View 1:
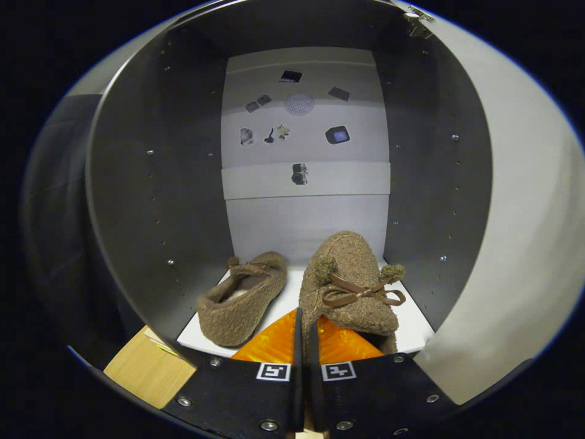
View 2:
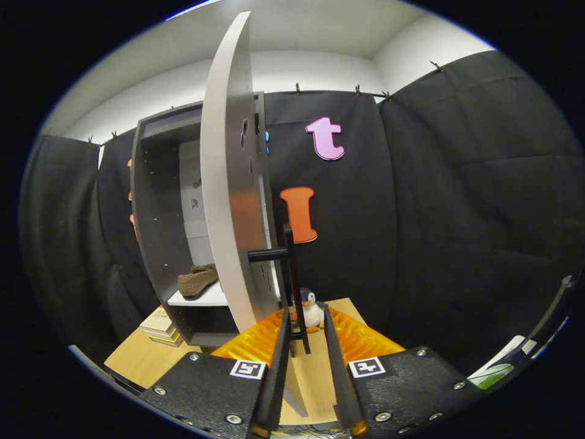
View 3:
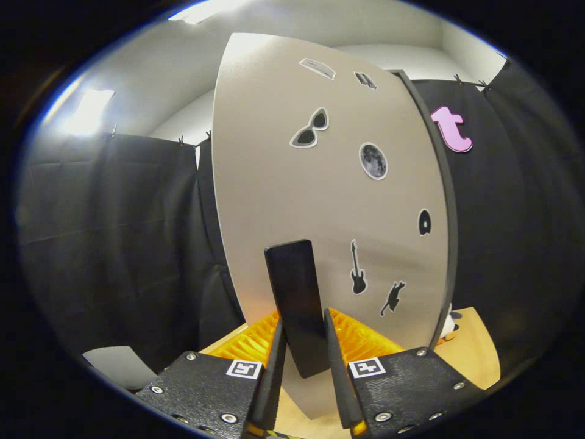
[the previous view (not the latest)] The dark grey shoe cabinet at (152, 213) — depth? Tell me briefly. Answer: 19.5 inches from the camera.
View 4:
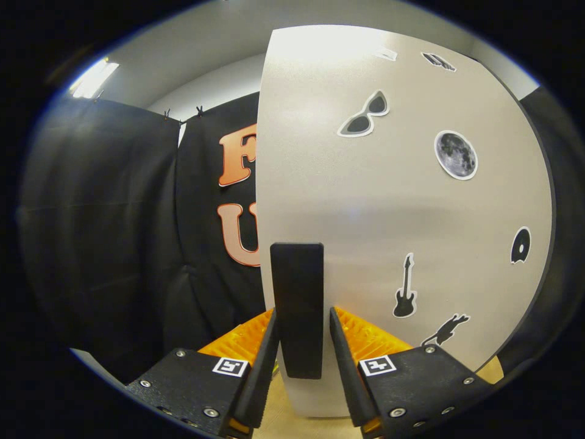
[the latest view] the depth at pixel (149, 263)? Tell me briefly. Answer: Approximately 35.2 inches.
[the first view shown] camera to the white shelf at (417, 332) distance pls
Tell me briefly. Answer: Looks like 7.0 inches.
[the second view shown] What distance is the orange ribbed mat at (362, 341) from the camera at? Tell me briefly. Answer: It's roughly 3.4 inches from the lens.
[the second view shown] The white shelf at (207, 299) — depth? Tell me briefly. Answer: Roughly 19.1 inches from the viewpoint.
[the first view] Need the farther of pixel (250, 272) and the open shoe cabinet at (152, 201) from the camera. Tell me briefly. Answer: Looks like pixel (250, 272).
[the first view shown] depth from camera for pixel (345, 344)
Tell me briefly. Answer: The depth is 3.3 inches.
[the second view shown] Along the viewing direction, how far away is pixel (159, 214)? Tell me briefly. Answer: Its depth is about 21.2 inches.
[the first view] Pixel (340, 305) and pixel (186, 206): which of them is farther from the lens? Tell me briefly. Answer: Pixel (186, 206).
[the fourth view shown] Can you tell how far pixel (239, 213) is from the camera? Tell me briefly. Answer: Estimated at 41.6 inches.
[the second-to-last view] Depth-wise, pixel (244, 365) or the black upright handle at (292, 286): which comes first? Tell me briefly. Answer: Pixel (244, 365) is closer to the camera.
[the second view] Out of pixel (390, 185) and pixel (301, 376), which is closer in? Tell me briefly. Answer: That's pixel (301, 376).
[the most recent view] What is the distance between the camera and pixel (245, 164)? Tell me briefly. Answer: 40.9 inches.
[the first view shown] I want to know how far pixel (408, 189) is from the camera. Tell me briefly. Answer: Estimated at 11.2 inches.
